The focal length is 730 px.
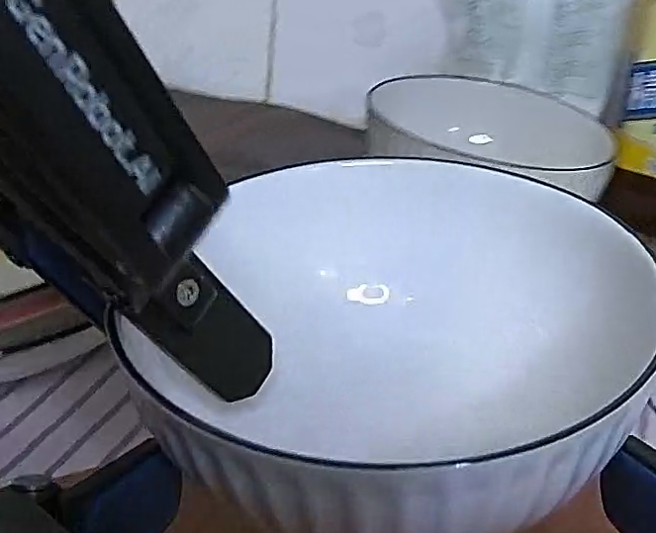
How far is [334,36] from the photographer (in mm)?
475

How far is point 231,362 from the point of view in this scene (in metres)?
0.139

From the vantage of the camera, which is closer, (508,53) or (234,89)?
(508,53)

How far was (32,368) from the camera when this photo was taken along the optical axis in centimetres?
21.3

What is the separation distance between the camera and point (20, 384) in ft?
0.726

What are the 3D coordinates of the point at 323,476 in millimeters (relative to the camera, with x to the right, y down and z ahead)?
(-1, 27, 93)

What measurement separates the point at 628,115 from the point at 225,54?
29.2cm

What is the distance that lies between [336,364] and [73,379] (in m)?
0.105

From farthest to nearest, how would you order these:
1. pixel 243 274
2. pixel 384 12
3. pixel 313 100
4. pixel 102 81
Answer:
pixel 313 100, pixel 384 12, pixel 243 274, pixel 102 81

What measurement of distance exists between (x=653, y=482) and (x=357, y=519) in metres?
0.048

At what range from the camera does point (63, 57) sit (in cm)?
8.0

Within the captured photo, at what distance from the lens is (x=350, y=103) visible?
1.600 feet

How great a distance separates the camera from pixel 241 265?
0.557 ft

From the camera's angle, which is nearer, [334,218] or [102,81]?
[102,81]

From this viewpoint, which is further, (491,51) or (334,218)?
(491,51)

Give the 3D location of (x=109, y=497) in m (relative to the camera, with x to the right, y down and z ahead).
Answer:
(-0.034, 0.035, 0.105)

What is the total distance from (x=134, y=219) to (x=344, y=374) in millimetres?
81

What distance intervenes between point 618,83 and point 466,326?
27.7 cm

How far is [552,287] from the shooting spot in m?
0.160

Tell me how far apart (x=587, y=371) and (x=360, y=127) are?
0.368m

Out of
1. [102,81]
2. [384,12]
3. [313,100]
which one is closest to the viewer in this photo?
[102,81]

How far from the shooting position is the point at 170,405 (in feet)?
0.339

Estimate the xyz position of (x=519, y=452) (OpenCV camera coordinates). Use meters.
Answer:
(0.025, 0.024, 0.092)
